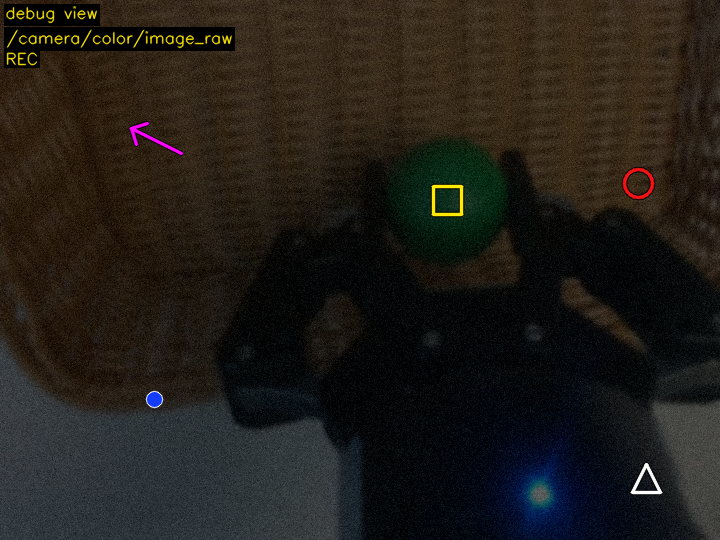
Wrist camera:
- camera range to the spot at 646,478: 4 inches
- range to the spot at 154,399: 10 inches
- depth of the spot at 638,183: 12 inches
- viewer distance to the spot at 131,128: 11 inches
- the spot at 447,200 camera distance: 8 inches
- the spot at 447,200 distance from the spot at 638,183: 5 inches
